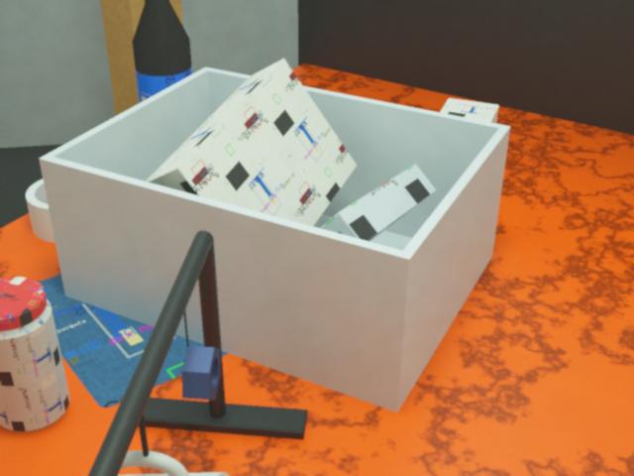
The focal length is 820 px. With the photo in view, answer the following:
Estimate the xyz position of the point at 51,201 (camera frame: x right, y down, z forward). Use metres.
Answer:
(-0.276, -0.038, 0.846)

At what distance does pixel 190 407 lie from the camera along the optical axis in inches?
29.36

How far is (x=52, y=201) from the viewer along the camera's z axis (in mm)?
845

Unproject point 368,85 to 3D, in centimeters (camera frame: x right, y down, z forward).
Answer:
(9.1, -27.3, 146.2)

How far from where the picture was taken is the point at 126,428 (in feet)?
1.502

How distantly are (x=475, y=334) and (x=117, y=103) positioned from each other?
1675 mm

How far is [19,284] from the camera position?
705mm

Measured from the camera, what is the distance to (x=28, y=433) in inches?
28.85

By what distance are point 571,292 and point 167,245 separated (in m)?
0.455

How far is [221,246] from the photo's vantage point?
0.762 m

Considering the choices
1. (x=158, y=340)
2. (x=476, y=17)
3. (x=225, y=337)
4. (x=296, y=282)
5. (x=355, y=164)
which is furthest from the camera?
(x=476, y=17)

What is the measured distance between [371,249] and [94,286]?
350mm

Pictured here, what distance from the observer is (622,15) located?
1.216 m

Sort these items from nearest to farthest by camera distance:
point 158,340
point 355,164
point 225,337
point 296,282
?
point 158,340
point 296,282
point 225,337
point 355,164

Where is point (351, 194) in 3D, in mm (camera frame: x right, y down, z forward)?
(43, -54, 1027)

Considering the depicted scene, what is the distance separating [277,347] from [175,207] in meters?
0.166

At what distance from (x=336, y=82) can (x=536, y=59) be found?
14.02 inches

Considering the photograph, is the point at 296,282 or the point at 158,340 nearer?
the point at 158,340

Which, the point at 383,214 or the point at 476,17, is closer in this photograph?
the point at 383,214

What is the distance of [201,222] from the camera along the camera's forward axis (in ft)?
2.490

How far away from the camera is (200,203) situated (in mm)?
748

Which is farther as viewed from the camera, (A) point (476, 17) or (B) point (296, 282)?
(A) point (476, 17)

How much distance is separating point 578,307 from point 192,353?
48.0 centimetres
